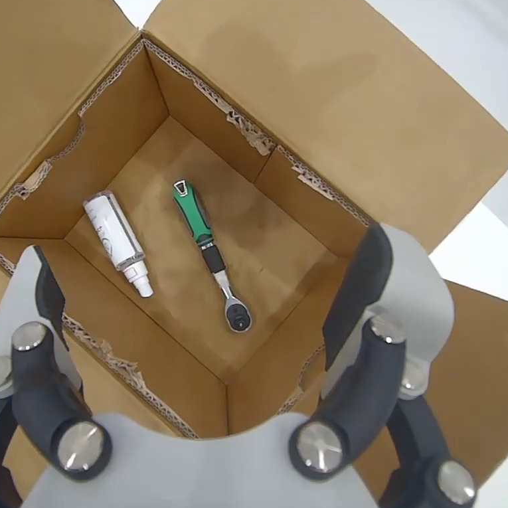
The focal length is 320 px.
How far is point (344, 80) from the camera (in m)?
0.251
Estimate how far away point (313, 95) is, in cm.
25.6
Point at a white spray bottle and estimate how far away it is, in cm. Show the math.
Location: (115, 244)
Edge pixels: (95, 196), (149, 297)
Size in pixels = sqrt((149 - 95)**2 + (297 - 196)**2) = 115 px
Physical size ~ 13.6 cm
Distance = focal length * physical size / size in pixels = 320 * 13.6 / 115 = 37.8 cm
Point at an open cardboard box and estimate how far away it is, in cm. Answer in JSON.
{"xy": [332, 82], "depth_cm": 25.2}
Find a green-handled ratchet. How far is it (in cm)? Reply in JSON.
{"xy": [208, 255], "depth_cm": 39.8}
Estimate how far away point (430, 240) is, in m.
0.252
